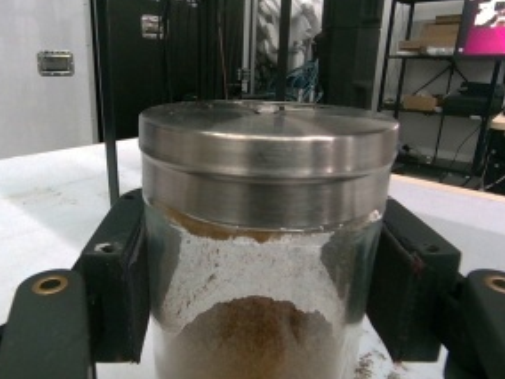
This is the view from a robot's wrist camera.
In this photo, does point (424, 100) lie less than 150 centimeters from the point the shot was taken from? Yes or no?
No
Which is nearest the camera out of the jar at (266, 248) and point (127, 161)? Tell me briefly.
It looks like the jar at (266, 248) is nearer.
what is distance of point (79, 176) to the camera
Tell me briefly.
About 36.5 centimeters.
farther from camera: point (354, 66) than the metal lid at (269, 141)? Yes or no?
Yes
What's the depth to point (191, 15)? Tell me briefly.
It's about 203.3 centimeters away.
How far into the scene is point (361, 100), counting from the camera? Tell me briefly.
Around 238.4 centimeters.
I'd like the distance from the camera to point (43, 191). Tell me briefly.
That's 32.0 centimeters.
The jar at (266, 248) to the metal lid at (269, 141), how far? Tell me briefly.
Roughly 1.6 centimeters in a straight line.
